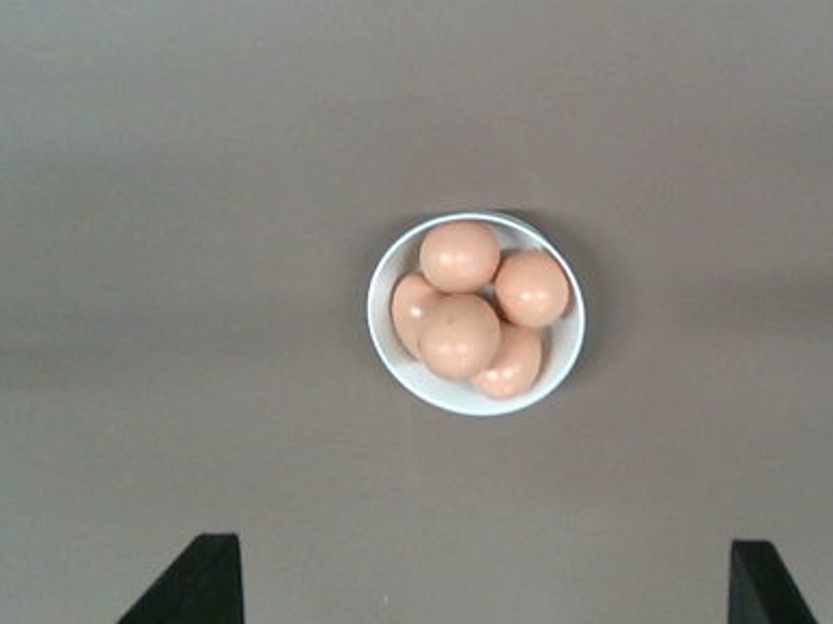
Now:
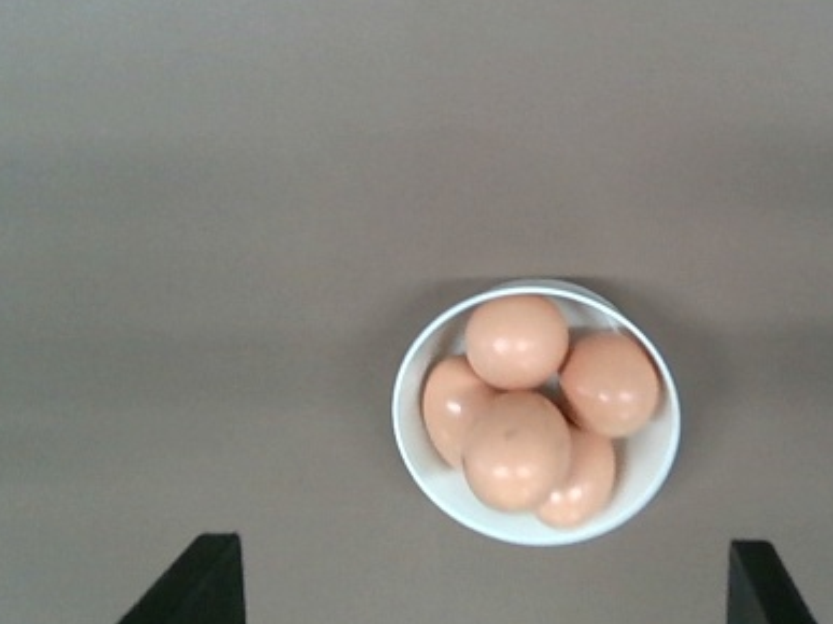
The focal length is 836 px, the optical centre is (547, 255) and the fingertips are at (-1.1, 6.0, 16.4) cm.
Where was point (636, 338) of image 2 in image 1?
[551, 254]
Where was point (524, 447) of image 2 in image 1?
[461, 330]
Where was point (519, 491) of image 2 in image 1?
[459, 363]
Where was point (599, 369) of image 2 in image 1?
[522, 276]
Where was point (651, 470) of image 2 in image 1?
[566, 353]
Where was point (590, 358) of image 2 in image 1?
[516, 268]
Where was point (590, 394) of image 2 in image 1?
[515, 295]
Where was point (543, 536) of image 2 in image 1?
[486, 407]
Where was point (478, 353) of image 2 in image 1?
[429, 266]
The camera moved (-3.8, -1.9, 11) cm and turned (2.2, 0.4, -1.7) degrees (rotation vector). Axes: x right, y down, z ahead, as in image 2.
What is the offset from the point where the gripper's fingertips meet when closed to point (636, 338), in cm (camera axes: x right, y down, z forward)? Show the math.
In image 1: (551, 254)
Lens distortion: small
Without the rotation = (551, 254) rotated by (-2.2, -0.4, 1.7) degrees = (545, 286)
Disparity in x = 545 − 636 = -91 px
Pixels from centre = 545 − 547 = -2 px
Depth = (focal length × move right − pixels from centre × move ahead) ÷ disparity = (836 × (-3.8) − (-2) × 11) ÷ (-91) = (-3176.8 − (-22)) ÷ (-91) = -3154.8 ÷ (-91) = 34.7 cm
Right of the camera = (x − centre x) × depth ÷ focal length = (636 − 547) × 34.7 ÷ 836 = 3.7 cm
Down from the camera = (y − centre y) × depth ÷ focal length = (338 − 255) × 34.7 ÷ 836 = 3.4 cm
Offset = (right, down, depth) − fingertips = (3.7, 3.4, 34.7) − (-1.1, 6.0, 16.4) = (4.8, -2.6, 18.3) cm
Between the fingers? no
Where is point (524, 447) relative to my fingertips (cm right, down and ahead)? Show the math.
In image 1: (461, 330)
Lens distortion: small
Without the rotation = (461, 330) rotated by (-2.2, -0.4, 1.7) degrees = (452, 360)
Disparity in y = 360 − 447 = -87 px
Pixels from centre = 360 − 255 = 105 px
Depth = (focal length × move down − pixels from centre × move ahead) ÷ disparity = (836 × (-1.9) − 105 × 11) ÷ (-87) = (-1588.4 − 1155) ÷ (-87) = -2743.4 ÷ (-87) = 31.5 cm
Right of the camera = (x − centre x) × depth ÷ focal length = (524 − 547) × 31.5 ÷ 836 = -0.9 cm
Down from the camera = (y − centre y) × depth ÷ focal length = (447 − 255) × 31.5 ÷ 836 = 7.2 cm
Offset = (right, down, depth) − fingertips = (-0.9, 7.2, 31.5) − (-1.1, 6.0, 16.4) = (0.2, 1.2, 15.1) cm
Between the fingers? no
